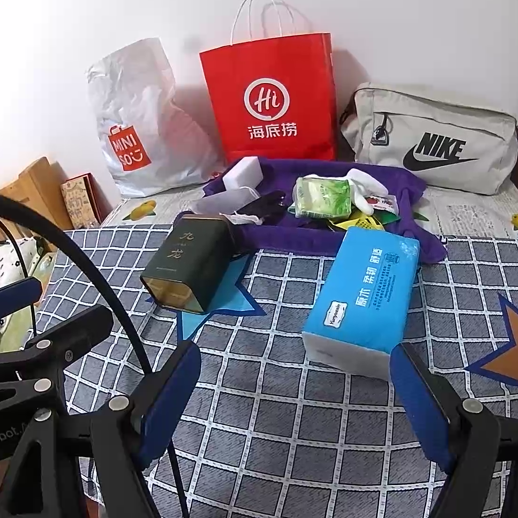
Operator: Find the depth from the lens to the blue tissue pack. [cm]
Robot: It's about 26.6 centimeters away.
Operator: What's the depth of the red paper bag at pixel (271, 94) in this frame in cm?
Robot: 45.8 centimeters or so.
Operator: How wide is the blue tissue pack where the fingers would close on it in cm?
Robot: It measures about 8.6 centimeters.
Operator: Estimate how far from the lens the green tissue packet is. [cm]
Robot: I'd estimate 38.5 centimeters.
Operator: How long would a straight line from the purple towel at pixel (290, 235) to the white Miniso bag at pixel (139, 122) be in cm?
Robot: 36.2 centimeters
